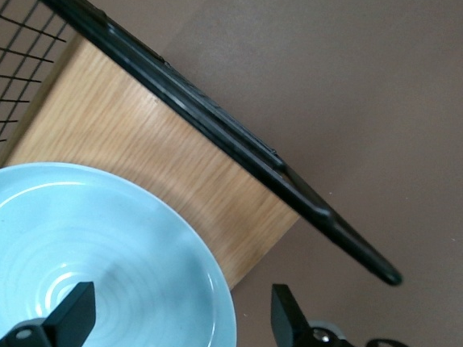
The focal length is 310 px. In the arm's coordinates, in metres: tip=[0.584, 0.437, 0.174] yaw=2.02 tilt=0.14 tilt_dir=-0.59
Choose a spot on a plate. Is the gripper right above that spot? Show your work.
Plate: at (35, 230)
Spot straight below the gripper: (189, 283)
Offset right in the image ≈ -0.086 m
Offset up in the image ≈ 0.029 m
Image right, in the arm's axes = (cos(yaw), sin(yaw)) = (cos(2.02), sin(2.02)) = (-0.434, 0.901)
Image up, in the arm's axes = (-sin(yaw), cos(yaw)) = (-0.901, -0.434)
Move = offset right × image right + offset up × image up = -0.086 × (-0.434, 0.901) + 0.029 × (-0.901, -0.434) = (0.011, -0.090) m
New position = tip + move = (0.584, 0.437) + (0.011, -0.090) = (0.595, 0.347) m
Distance to move = √(0.011² + (-0.090)²) = 0.091 m
Lined up (within 0.02 m)? 0.091 ≥ 0.02, so no
